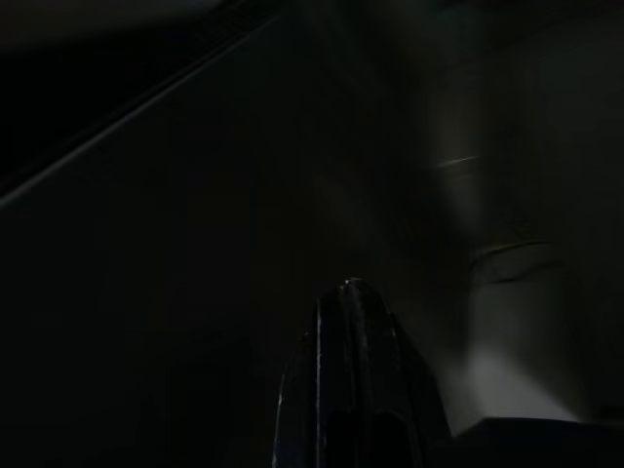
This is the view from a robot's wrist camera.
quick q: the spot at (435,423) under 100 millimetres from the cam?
Yes.
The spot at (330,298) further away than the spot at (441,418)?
Yes.
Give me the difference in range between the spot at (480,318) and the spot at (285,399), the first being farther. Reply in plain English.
By about 768 millimetres.
